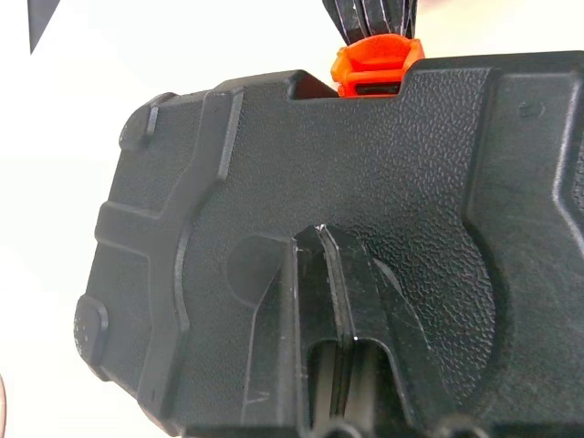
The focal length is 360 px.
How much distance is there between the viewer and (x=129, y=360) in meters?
0.139

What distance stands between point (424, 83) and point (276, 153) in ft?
0.150

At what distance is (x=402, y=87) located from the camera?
0.097m

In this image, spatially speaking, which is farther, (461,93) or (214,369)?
(214,369)

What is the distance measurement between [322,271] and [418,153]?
0.039 m

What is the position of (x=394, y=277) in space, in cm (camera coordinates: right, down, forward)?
(2.5, 1.4, 8.8)

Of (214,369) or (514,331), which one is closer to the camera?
(514,331)

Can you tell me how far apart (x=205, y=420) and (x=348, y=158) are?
9.2 centimetres

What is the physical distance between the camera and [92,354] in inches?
5.85

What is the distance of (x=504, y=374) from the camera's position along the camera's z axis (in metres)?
0.075

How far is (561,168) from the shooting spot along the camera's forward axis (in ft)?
0.243

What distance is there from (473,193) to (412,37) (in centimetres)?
6.5

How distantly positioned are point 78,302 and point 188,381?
0.078 metres

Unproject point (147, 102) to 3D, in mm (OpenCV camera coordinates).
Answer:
(-62, -49, 153)

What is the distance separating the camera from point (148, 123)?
149mm

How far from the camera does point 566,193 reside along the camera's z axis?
0.241 feet

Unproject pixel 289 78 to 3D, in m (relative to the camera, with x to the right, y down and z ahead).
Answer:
(-0.001, -0.043, 0.111)

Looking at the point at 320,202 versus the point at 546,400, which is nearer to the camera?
the point at 546,400

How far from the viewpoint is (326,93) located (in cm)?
12.3

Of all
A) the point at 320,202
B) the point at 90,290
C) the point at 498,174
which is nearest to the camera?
the point at 498,174

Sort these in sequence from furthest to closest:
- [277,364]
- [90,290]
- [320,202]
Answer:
[90,290] > [320,202] > [277,364]

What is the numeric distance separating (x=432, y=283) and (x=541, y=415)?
0.105 feet

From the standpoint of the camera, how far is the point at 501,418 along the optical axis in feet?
0.243
